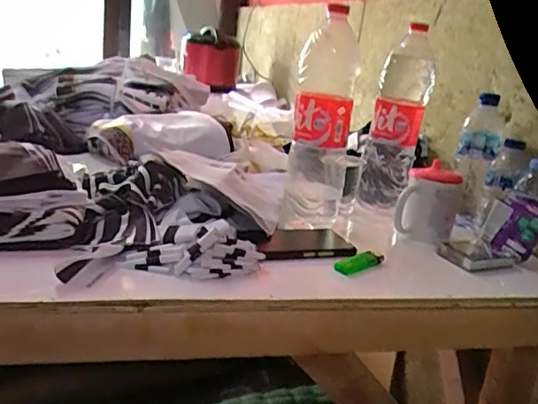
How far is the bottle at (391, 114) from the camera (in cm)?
89.0
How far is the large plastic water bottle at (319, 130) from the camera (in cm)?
76.2
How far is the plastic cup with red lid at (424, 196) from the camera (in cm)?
79.7
